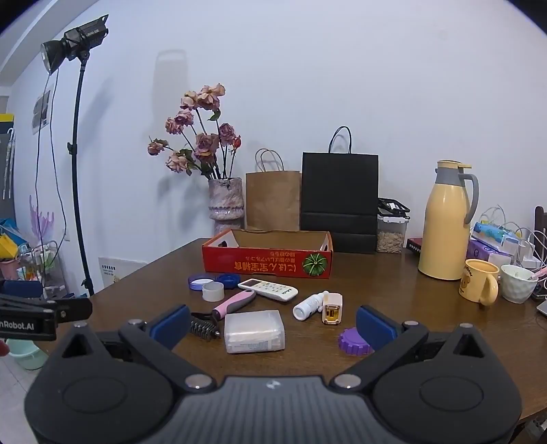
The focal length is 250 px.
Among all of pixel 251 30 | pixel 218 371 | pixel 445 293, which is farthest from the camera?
pixel 251 30

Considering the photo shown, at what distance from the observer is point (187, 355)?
325 millimetres

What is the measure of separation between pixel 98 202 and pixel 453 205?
156.8 centimetres

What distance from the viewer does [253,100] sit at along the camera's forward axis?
85.5 centimetres

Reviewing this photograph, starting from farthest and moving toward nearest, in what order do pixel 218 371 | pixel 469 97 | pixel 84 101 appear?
pixel 84 101, pixel 469 97, pixel 218 371

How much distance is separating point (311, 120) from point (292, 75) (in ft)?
0.662

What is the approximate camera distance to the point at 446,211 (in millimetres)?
522

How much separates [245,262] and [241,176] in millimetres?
455

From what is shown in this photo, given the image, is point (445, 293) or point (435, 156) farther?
point (435, 156)

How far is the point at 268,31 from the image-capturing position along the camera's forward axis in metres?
0.753

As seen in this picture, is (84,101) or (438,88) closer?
(438,88)

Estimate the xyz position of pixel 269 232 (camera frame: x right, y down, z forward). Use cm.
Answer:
(-1.8, -4.6, 82.3)

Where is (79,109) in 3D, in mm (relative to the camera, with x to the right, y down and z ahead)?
(-1190, -837, 1029)

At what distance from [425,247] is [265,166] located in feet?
2.039

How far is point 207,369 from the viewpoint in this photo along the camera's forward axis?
30.1 cm

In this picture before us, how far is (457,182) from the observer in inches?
19.88

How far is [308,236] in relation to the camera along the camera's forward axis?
80.1 centimetres

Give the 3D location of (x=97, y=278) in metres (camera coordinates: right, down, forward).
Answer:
(-1.107, 0.195, 1.300)

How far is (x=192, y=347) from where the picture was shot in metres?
0.344

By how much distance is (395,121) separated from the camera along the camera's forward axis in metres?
0.762

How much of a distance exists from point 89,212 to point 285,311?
1363 millimetres

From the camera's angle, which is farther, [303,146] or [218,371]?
[303,146]

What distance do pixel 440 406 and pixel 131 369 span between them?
0.076m
